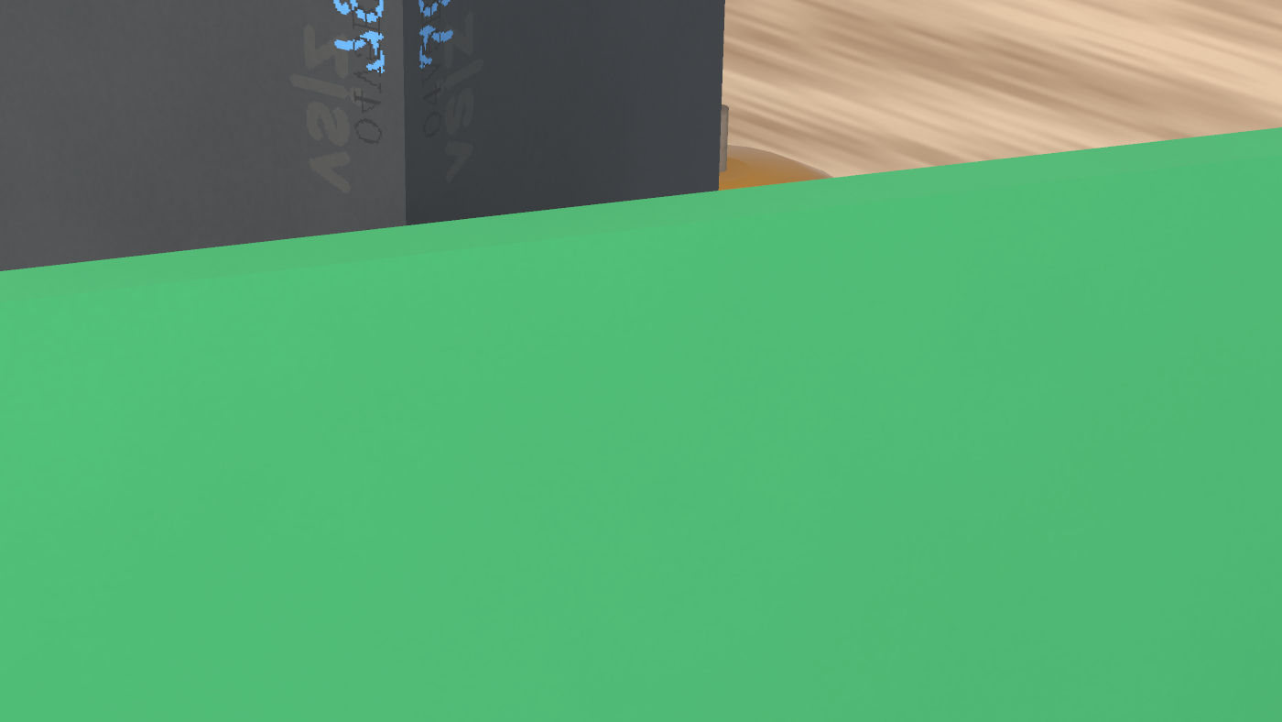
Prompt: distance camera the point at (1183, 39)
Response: ~0.825 meters

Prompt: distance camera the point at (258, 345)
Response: ~0.312 meters

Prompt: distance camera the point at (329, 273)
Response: ~0.310 meters

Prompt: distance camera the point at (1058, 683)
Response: ~0.363 meters

